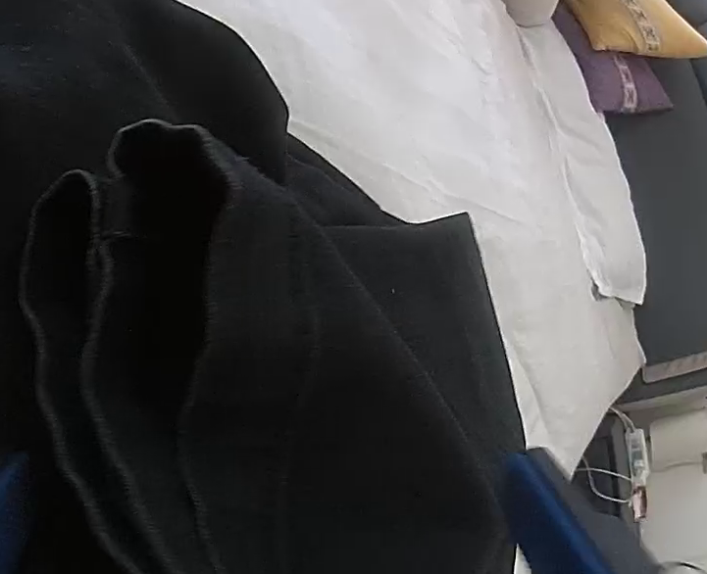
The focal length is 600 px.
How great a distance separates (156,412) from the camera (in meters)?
0.128

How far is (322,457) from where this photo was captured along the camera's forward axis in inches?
6.47

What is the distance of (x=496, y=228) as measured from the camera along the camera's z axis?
0.620 meters

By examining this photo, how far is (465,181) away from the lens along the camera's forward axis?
0.564 meters

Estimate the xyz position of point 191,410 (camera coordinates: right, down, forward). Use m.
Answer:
(-0.036, 0.028, 0.131)

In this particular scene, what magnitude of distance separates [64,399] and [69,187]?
1.90 inches

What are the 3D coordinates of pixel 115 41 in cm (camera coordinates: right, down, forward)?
(-6.7, -7.1, 15.5)

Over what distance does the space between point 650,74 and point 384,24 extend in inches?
57.99

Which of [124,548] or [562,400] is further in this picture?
[562,400]

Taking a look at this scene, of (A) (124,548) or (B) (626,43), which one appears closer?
(A) (124,548)

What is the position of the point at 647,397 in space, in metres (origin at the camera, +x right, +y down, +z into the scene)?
(0.890, 0.325, 1.655)

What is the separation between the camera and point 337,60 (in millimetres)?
378

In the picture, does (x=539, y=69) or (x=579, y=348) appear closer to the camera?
(x=579, y=348)

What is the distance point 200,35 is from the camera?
187mm

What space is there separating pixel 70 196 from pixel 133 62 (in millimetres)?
56

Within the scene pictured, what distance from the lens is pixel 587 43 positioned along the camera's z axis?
1.424m

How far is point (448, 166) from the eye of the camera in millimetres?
528

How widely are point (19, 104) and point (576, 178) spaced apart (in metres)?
1.320

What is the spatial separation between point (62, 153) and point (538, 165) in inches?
37.43

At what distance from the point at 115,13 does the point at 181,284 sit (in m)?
0.090

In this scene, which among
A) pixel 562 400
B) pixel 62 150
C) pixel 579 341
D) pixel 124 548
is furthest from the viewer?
pixel 579 341

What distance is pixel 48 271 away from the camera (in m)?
0.122

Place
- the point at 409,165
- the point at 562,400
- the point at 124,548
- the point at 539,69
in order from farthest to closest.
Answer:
the point at 539,69
the point at 562,400
the point at 409,165
the point at 124,548
